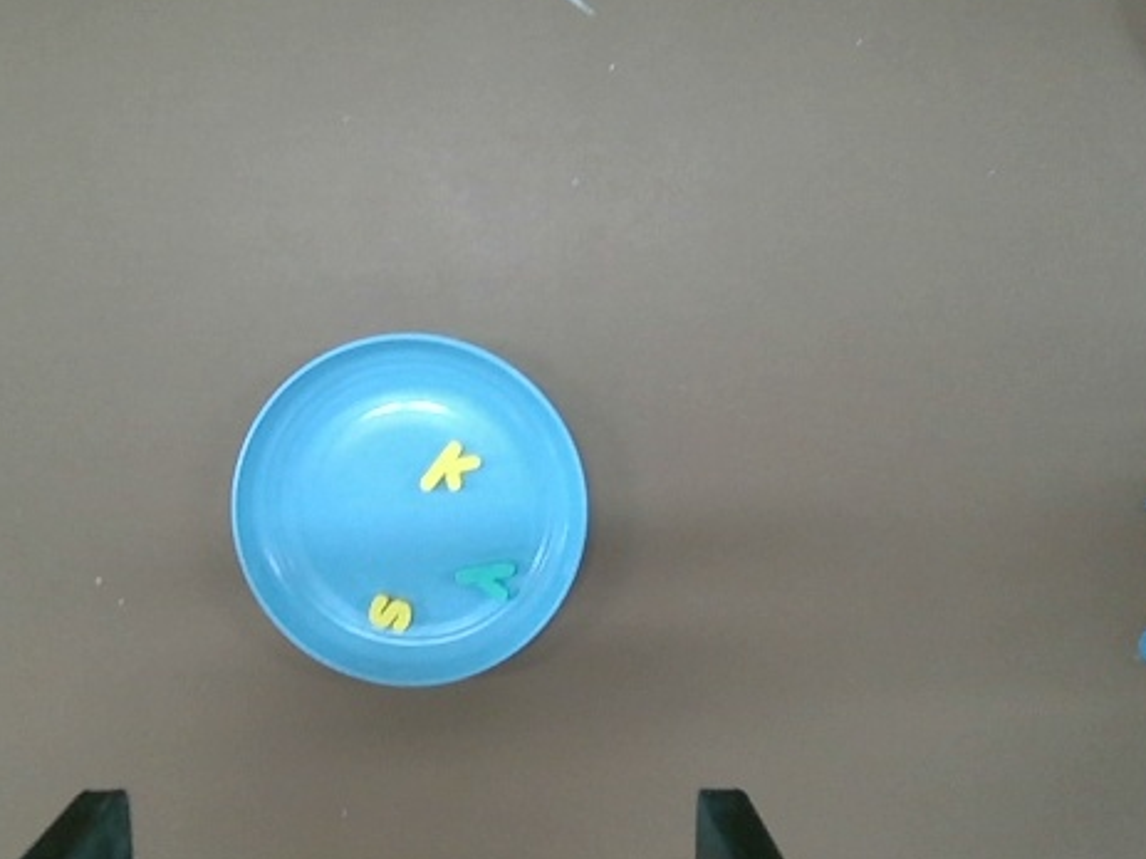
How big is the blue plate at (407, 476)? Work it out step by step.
Physical size ≈ 19.5 cm
Opposite edges: (233, 509), (585, 509)
Apparent size = 585 - 233 = 352 px
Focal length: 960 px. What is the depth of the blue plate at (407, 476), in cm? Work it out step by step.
Depth = focal length * physical size / apparent size = 960 * 19.5 / 352 = 53.2 cm
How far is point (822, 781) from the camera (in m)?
0.57
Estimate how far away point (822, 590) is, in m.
0.56
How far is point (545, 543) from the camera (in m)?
0.55
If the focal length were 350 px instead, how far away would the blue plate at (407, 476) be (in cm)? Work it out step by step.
Depth = focal length * physical size / apparent size = 350 * 19.5 / 352 = 19.4 cm
